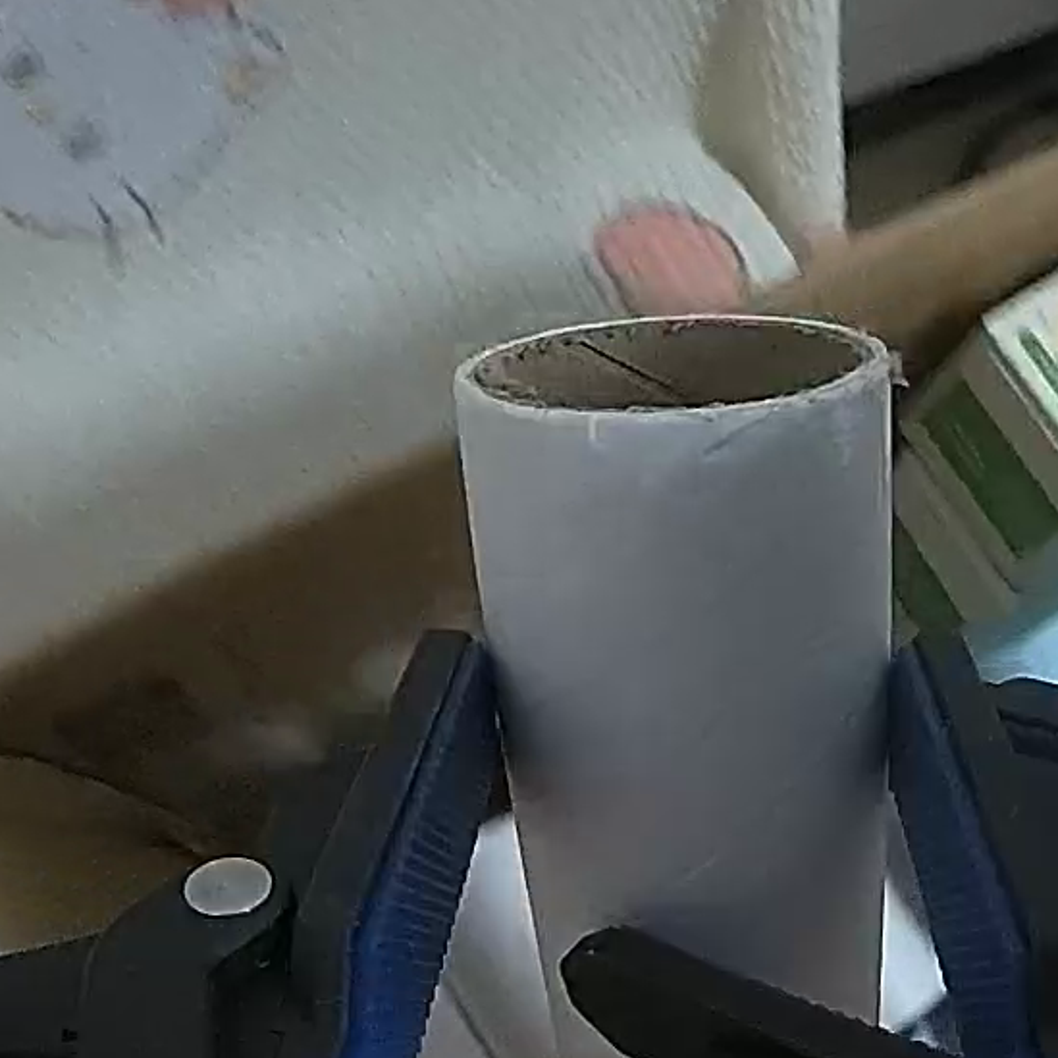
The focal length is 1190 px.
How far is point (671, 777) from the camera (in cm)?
10.7
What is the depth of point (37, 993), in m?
0.068
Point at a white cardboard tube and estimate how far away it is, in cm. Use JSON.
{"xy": [673, 492], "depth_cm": 10.0}
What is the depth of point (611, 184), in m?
0.428
